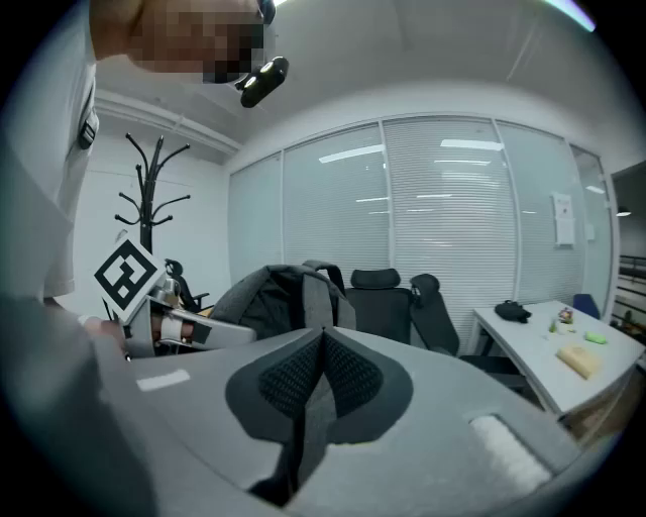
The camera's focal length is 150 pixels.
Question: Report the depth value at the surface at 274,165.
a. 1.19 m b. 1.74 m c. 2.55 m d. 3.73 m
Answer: b.

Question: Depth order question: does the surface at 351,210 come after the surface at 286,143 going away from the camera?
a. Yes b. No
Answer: b.

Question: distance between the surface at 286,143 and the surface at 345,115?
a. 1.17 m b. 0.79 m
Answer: b.

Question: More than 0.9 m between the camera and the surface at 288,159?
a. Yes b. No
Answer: a.

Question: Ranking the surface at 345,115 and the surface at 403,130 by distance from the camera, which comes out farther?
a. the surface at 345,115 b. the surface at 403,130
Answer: a.

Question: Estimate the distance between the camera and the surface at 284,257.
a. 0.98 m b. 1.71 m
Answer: b.

